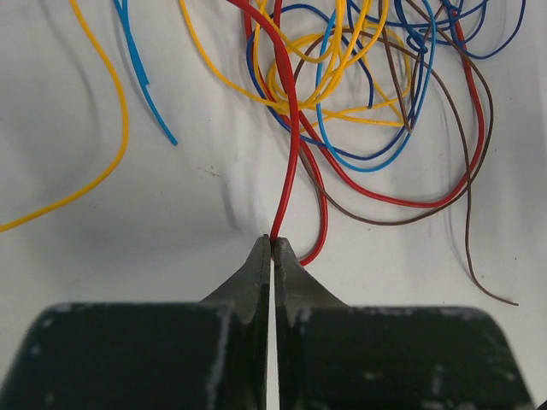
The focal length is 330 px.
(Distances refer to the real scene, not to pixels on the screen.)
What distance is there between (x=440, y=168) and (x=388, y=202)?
47 mm

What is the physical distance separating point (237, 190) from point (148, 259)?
0.050 meters

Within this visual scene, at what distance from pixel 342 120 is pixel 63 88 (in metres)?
0.127

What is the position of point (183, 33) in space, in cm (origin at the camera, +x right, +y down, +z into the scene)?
(-4.0, -7.5, 14.3)

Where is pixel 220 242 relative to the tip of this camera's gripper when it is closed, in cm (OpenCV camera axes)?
(-2.4, -0.1, 0.7)

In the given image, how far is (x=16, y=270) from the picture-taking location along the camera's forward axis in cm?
12.5

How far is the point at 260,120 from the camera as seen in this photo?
0.160 meters

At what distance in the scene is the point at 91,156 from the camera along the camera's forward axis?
5.23 inches

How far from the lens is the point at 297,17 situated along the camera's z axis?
0.163 m

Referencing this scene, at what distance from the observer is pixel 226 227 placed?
15.7 centimetres

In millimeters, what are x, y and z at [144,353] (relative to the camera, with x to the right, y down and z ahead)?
(-13, 14, 32)

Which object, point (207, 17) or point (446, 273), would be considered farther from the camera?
point (446, 273)

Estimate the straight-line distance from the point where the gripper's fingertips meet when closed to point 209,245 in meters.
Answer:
0.029

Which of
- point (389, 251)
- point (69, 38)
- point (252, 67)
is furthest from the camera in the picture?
point (389, 251)

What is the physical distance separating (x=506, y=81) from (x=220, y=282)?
23.5 cm

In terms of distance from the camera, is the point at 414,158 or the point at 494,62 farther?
the point at 494,62

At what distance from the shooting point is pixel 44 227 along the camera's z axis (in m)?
0.128

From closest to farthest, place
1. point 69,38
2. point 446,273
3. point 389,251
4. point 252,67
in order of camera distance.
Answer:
point 69,38
point 252,67
point 389,251
point 446,273

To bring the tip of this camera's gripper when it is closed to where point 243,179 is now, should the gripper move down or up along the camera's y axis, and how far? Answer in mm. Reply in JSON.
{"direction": "up", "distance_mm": 31}

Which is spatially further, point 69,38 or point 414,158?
point 414,158

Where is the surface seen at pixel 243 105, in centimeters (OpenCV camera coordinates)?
(-1.6, -4.8, 15.6)

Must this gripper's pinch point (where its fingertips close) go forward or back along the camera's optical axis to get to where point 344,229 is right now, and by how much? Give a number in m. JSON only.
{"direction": "forward", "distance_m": 0.034}

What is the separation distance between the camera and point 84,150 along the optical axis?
0.132 meters

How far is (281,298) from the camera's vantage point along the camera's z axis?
8.4cm

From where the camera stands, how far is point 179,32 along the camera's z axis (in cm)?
14.3

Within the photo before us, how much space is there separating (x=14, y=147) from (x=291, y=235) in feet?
0.399

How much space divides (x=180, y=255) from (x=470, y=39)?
21.8 cm
